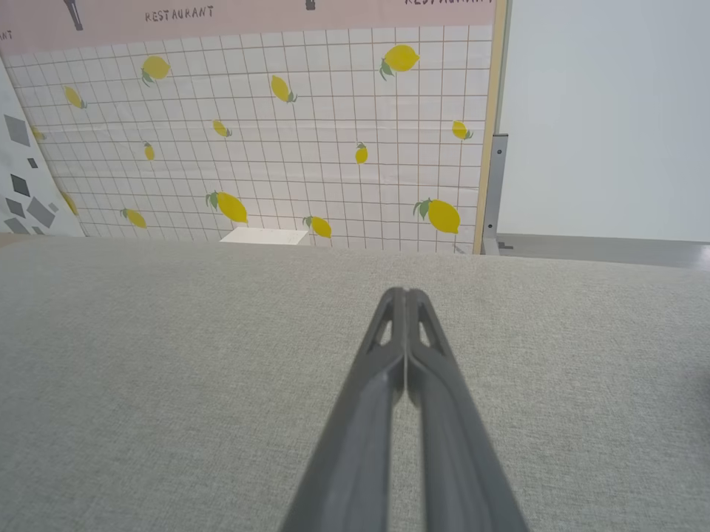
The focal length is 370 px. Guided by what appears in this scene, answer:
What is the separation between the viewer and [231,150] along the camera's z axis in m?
0.974

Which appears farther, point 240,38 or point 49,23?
point 49,23

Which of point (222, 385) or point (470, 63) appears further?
point (470, 63)

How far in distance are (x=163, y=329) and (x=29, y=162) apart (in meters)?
1.214

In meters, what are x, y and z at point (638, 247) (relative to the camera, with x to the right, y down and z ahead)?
(0.815, -0.054, 0.966)

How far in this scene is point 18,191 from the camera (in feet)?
4.085

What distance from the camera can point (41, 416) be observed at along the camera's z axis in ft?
0.884

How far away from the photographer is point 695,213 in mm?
877

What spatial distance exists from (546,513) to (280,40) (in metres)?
0.920

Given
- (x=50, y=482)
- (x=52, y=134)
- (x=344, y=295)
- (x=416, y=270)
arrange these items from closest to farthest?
(x=50, y=482), (x=344, y=295), (x=416, y=270), (x=52, y=134)

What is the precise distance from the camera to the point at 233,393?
26.8 cm

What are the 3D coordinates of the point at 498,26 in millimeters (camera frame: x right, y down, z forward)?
(281, -471, 684)

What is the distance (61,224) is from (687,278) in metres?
1.616

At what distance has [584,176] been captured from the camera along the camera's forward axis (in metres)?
0.911

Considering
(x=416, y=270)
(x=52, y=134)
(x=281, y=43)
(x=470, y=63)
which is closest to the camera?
(x=416, y=270)

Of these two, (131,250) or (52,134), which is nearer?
(131,250)

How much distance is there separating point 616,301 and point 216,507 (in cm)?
35.9

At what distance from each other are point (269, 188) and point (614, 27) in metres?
0.902

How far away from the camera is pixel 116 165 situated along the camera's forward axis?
1.092 meters

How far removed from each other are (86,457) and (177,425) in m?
0.054

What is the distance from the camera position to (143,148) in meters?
1.038

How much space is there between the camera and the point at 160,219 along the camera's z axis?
115.7cm

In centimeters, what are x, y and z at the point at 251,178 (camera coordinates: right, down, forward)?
(-27.1, -23.2, 100.1)
